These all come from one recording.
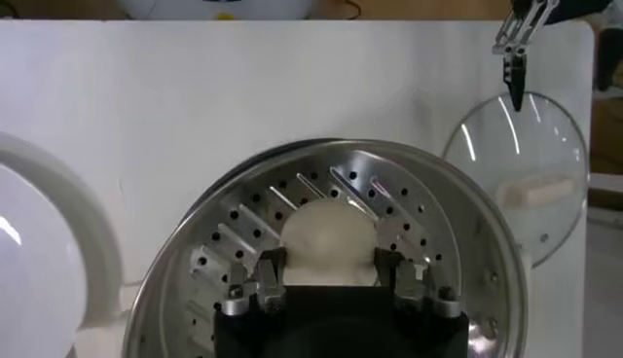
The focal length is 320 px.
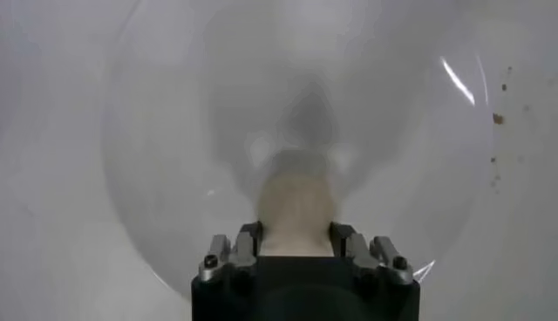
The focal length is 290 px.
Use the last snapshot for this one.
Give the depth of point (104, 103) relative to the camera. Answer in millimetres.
209
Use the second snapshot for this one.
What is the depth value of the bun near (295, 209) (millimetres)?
233
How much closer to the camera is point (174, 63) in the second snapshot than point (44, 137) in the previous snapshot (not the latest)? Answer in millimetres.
127
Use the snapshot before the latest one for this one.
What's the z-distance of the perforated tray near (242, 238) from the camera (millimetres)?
266
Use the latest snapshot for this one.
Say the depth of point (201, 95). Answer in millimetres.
232
